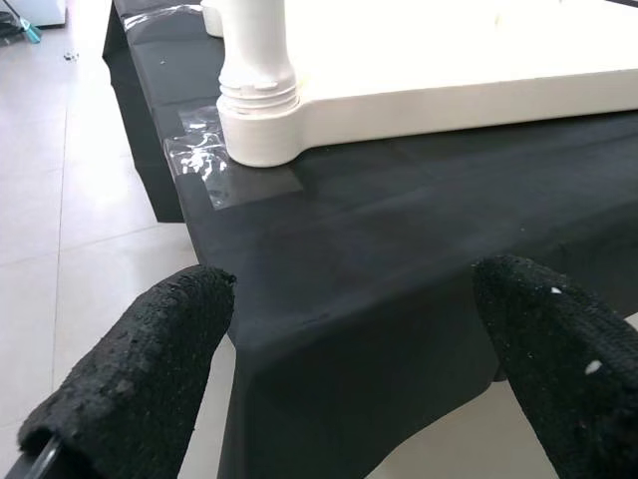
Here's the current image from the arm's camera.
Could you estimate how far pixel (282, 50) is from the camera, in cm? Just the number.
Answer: 22.0
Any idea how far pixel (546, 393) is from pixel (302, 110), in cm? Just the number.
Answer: 20.3
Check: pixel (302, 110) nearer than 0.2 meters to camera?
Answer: nope
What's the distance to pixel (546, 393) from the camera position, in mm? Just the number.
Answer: 73
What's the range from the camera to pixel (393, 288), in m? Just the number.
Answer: 0.176
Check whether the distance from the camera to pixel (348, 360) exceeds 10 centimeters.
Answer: yep
